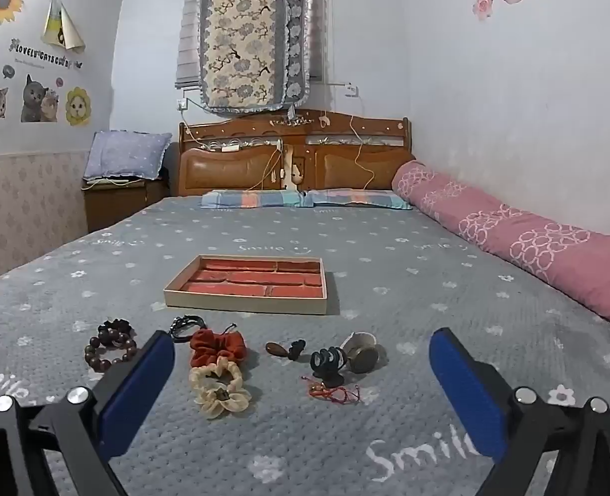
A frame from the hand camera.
Q: Distance of the small dark brown clip @ 282,350 from the lens? In m, please. Don't guess: give 'none' if it isn't shown.
A: Roughly 0.463 m.
Q: Along the viewing direction, how far away is pixel 299,333? In m, please.
A: It's about 0.525 m away.
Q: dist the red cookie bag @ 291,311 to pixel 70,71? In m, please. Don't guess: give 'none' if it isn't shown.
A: none
Q: How far is pixel 449,45 from me, looking through this camera? In m, please.
A: It's about 1.428 m away.
